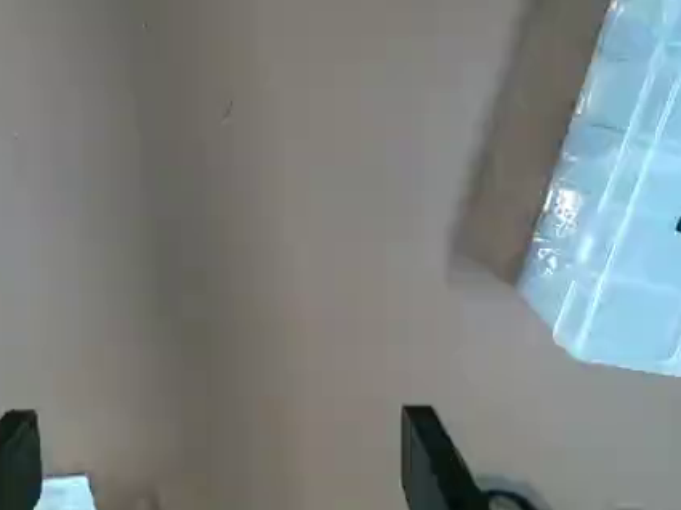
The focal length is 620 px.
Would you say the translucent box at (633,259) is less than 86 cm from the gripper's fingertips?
Yes.
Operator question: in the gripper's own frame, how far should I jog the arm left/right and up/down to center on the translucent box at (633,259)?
29.6 cm right; 3.3 cm down.
